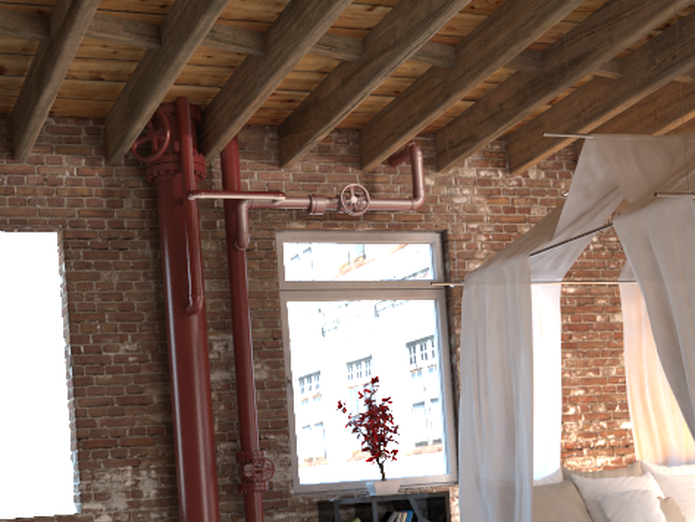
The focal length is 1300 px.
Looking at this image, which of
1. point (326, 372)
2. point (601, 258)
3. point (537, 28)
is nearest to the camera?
point (537, 28)

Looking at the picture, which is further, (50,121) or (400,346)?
(400,346)

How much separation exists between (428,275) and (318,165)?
1.11 metres

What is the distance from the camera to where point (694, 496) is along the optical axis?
7.85m

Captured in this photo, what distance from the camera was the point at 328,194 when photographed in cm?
903

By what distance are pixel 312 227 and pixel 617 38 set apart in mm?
2521

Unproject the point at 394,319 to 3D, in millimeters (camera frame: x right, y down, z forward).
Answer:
(330, 414, 9141)

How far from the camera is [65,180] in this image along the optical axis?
8.35 meters

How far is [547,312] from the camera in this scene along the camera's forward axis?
8025mm

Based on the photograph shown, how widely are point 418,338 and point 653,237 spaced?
10.8 ft

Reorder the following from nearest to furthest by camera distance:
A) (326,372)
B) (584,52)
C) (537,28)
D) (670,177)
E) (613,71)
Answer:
(670,177) → (537,28) → (584,52) → (613,71) → (326,372)

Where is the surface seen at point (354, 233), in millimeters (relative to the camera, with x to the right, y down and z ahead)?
(49, -184, 9131)

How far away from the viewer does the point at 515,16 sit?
23.7ft

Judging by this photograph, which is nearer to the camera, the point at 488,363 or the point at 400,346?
the point at 488,363

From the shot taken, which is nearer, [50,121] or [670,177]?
[670,177]

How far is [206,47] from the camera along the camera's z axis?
7559 millimetres

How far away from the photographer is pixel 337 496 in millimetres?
8638

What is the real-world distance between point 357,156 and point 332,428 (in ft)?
6.19

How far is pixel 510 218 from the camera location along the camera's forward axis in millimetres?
9548

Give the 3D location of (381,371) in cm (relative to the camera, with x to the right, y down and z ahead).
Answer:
(24, 77, 903)

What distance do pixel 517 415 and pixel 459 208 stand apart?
99.5 inches

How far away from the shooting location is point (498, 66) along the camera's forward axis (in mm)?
7495

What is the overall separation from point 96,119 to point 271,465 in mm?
2466
